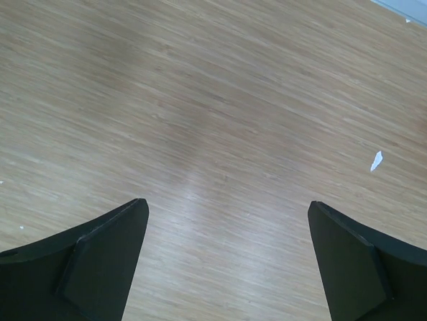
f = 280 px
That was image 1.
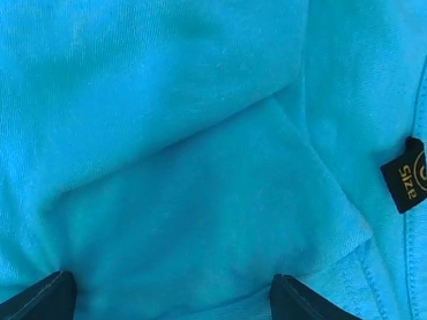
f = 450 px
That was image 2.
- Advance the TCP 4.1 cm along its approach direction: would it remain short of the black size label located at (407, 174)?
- no
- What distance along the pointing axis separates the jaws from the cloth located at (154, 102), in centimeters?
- 2.7 cm
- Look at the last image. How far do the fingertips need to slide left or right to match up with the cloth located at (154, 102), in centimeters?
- left: 0.4 cm
